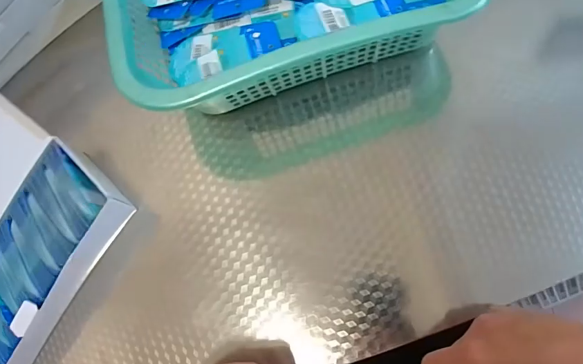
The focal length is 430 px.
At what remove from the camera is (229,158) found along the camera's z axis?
1.456 feet

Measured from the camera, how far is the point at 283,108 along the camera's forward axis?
0.398 metres

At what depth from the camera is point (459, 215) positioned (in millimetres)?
1828

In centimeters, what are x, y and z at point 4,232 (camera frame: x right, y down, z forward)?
(-27.8, 3.4, 34.2)

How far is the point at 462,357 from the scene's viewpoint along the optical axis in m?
0.246

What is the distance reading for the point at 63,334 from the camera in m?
0.356

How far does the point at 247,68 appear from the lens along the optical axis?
0.918 ft

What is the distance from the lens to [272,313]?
5.992m

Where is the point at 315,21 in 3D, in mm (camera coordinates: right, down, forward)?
(17, -128, 321)

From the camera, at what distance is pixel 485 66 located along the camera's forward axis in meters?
1.700

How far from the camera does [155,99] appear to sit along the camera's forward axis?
0.285 metres

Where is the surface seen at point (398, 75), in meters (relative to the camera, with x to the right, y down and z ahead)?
(0.100, -0.106, 0.395)
